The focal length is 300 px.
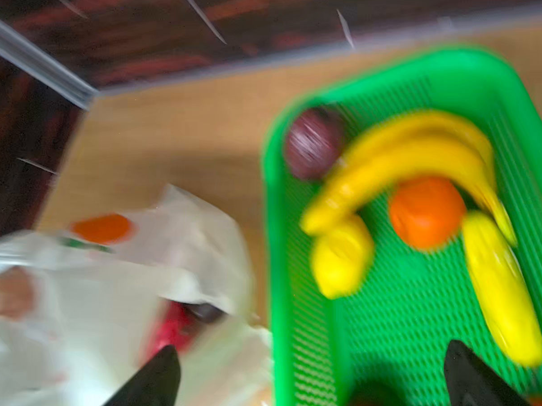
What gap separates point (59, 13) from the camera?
0.587 metres

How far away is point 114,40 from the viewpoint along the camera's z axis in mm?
619

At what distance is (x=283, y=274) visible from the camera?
0.979 ft

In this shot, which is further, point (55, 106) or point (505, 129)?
point (55, 106)

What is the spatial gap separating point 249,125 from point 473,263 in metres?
0.374

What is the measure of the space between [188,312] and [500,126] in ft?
1.308

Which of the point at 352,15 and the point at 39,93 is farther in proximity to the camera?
the point at 39,93

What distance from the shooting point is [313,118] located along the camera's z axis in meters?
0.300

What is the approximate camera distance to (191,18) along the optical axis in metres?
0.518

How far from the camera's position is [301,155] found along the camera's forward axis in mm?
311

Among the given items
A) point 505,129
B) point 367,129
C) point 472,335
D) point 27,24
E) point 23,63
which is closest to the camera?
point 505,129

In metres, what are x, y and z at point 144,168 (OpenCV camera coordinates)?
(-0.230, -0.062, 0.596)

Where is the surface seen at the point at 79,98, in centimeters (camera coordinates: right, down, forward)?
(-47.2, -24.9, 81.3)

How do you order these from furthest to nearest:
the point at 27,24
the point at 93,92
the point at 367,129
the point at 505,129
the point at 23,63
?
the point at 93,92, the point at 23,63, the point at 27,24, the point at 367,129, the point at 505,129

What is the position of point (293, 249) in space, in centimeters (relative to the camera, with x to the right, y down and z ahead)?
(2.6, 4.5, 31.6)

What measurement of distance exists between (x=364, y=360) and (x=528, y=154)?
0.244 metres

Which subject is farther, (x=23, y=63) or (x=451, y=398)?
(x=23, y=63)

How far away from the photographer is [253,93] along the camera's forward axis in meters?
0.529

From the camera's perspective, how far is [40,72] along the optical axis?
0.743m

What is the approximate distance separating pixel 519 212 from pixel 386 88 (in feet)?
0.575

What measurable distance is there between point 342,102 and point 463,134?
0.130 meters

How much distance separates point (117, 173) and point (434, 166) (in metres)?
0.576

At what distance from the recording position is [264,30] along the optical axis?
506 mm
